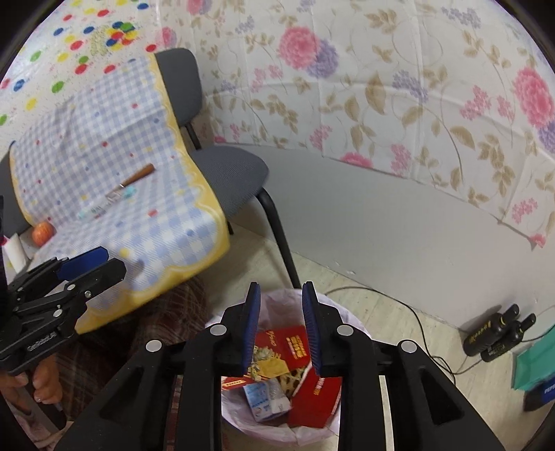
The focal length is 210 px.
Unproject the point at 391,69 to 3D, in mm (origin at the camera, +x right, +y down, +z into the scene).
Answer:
(202, -302, 260)

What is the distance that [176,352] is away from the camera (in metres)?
0.067

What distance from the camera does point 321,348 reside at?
7.1 cm

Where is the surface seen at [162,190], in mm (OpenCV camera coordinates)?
(-214, -84, 341)

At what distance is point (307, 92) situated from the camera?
399 millimetres

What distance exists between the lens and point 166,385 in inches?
2.09

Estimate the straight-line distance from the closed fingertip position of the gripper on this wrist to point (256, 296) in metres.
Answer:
0.027

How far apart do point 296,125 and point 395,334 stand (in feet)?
2.143

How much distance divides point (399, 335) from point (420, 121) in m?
0.573

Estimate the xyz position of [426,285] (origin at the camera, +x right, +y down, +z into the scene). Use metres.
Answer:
(0.414, 0.139, 0.489)

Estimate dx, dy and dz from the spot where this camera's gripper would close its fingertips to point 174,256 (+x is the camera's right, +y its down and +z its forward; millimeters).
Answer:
(-140, -10, 128)

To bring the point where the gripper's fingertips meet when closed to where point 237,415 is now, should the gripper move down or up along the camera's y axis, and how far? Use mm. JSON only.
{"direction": "down", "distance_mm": 234}

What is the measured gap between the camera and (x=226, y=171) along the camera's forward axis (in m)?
0.338

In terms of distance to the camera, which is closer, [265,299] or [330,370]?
[330,370]

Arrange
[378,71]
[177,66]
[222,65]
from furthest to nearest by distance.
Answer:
[222,65] → [177,66] → [378,71]

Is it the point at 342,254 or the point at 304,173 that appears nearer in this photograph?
the point at 304,173

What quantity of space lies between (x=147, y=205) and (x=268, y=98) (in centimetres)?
39.5

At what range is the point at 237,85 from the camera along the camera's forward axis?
1.627 feet

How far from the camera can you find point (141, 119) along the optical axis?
1.373ft

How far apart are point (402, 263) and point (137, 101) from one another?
2.779ft

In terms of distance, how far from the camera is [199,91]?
0.464 meters

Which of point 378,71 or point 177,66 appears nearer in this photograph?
point 378,71

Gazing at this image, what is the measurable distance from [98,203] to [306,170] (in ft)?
1.782

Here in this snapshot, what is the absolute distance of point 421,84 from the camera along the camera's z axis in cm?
24.2

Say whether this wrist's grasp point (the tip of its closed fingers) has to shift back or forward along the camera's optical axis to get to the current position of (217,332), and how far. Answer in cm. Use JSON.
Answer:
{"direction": "back", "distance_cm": 5.5}

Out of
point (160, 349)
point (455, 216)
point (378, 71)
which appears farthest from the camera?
point (455, 216)

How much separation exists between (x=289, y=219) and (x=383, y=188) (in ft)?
1.184
